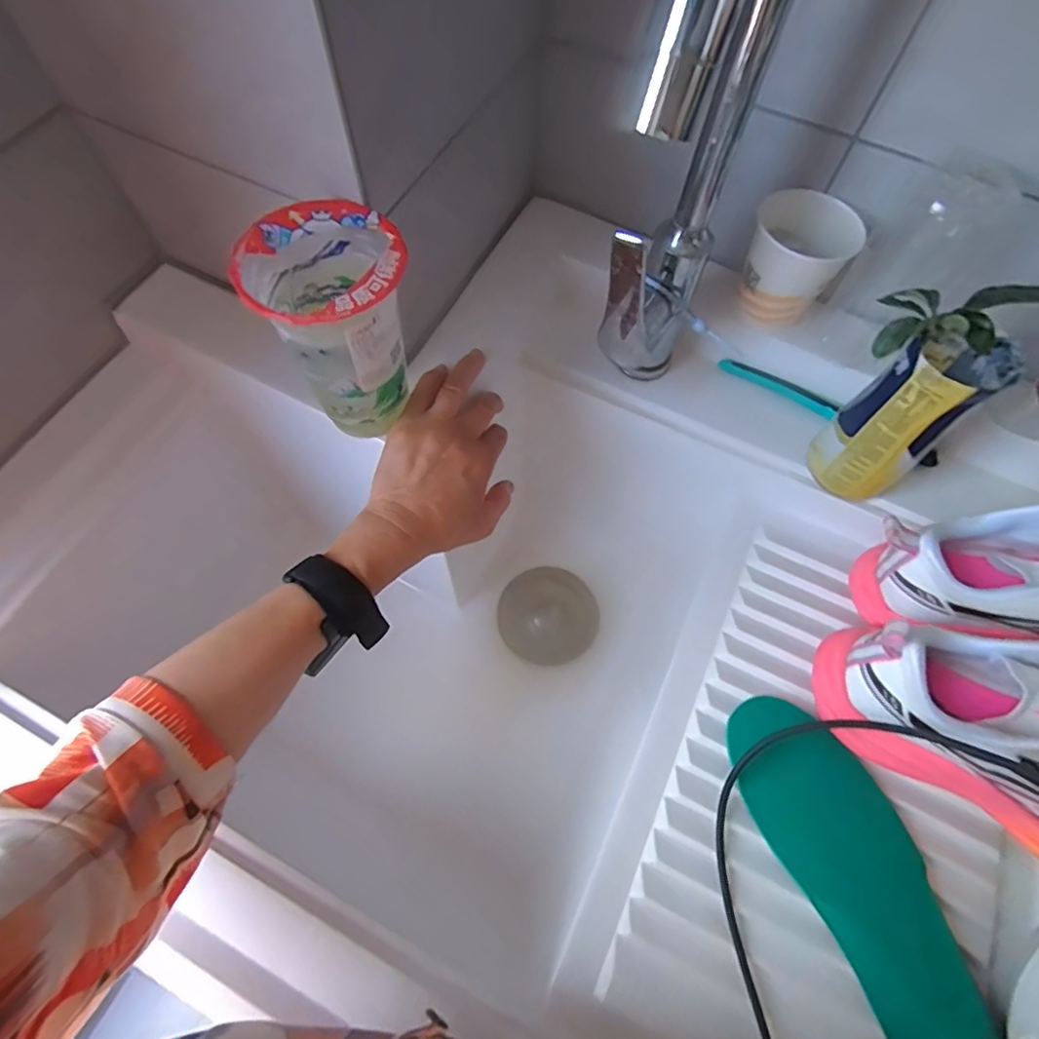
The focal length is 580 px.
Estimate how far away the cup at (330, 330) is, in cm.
36.8
